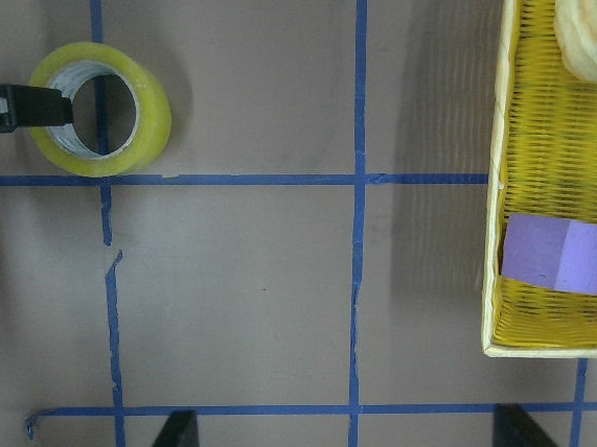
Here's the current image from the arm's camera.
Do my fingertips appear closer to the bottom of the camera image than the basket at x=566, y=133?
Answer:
Yes
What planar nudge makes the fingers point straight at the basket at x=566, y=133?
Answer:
Right 0.228 m / up 0.130 m
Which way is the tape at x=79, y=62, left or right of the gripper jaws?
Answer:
Left
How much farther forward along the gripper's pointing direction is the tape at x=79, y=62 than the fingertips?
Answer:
0.258 m
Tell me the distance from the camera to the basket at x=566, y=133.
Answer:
0.453 m
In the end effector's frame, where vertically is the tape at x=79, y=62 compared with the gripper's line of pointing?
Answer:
Up 0.182 m
